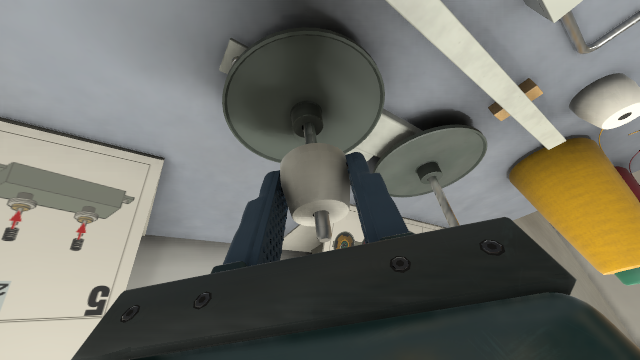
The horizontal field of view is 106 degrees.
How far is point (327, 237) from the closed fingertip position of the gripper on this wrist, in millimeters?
45

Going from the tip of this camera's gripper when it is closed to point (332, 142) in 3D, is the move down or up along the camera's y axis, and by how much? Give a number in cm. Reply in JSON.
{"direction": "up", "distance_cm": 2.9}

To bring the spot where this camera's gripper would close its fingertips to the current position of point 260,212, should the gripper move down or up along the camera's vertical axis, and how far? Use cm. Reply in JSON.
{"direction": "down", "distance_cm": 1.8}

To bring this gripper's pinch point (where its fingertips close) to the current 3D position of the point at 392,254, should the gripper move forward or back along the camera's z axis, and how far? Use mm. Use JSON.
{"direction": "back", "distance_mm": 93}

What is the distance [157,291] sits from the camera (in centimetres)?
6.9

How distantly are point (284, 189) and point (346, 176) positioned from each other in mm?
35

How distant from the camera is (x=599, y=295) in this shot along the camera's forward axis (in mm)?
1738

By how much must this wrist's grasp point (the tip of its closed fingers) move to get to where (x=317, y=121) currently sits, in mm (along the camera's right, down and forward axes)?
(1, -38, 16)

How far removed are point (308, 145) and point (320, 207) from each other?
3.5cm

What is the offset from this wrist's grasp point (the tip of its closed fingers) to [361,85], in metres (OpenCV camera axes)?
(0.031, -0.062, 0.013)

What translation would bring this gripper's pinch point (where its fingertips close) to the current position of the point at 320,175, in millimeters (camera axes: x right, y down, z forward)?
(3, 0, -28)

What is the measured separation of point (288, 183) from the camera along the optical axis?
131 millimetres

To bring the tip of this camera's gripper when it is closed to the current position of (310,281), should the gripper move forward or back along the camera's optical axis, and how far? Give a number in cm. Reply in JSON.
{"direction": "back", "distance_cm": 9.4}

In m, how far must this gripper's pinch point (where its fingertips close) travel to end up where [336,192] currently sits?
0.032

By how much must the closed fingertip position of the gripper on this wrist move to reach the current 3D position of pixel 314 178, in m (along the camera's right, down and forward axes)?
(0.000, 0.002, -0.029)

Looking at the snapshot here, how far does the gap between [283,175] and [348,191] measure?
3.7cm

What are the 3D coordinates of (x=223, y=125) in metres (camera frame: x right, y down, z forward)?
(-0.084, -0.047, 0.211)

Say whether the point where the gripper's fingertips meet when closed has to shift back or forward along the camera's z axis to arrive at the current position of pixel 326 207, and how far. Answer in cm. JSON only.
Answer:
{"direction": "back", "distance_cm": 2.6}

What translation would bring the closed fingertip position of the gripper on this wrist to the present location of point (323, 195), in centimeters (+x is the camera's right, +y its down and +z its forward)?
(0.4, 1.0, -3.2)

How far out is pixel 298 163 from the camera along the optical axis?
12.9cm
